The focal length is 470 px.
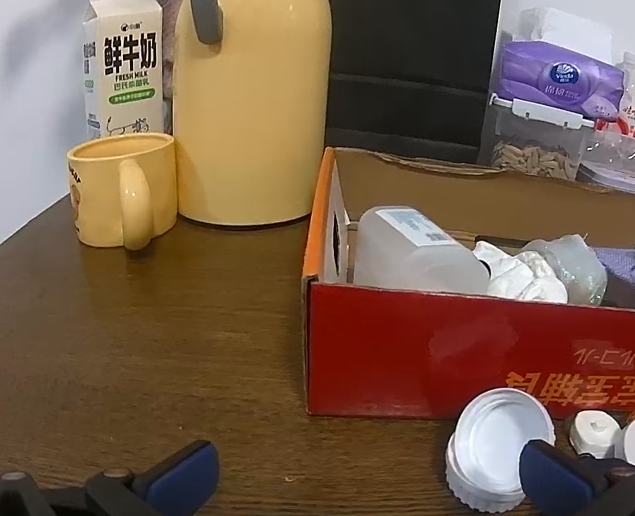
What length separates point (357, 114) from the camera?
505 millimetres

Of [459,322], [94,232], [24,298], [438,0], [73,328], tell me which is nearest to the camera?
[459,322]

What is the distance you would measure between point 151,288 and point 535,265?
0.822 feet

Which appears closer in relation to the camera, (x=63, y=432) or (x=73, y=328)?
(x=63, y=432)

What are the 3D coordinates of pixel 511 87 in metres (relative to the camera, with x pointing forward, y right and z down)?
(0.457, 0.200, -0.190)

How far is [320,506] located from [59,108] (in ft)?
2.295

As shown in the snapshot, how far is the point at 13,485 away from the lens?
2.92 inches

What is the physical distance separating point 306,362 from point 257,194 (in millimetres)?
228

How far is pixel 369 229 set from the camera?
0.266m

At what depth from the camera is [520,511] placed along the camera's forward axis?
6.29 inches

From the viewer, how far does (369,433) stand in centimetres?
20.1

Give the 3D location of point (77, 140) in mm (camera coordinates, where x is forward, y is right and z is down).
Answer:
(650, -370, -191)

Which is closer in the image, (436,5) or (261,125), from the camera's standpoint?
(261,125)

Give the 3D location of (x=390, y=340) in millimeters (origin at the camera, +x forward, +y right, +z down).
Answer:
(185, 29, 33)

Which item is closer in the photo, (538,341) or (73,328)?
(538,341)

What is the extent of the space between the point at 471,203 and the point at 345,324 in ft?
0.830

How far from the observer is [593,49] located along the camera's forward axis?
454mm

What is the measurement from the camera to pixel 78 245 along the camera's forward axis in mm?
376

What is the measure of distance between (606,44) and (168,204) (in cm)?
52.2

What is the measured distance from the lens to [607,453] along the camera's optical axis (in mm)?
176

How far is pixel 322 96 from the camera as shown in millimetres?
411

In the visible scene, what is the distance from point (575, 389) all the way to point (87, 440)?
23.2 centimetres

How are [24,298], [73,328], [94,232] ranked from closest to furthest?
[73,328], [24,298], [94,232]
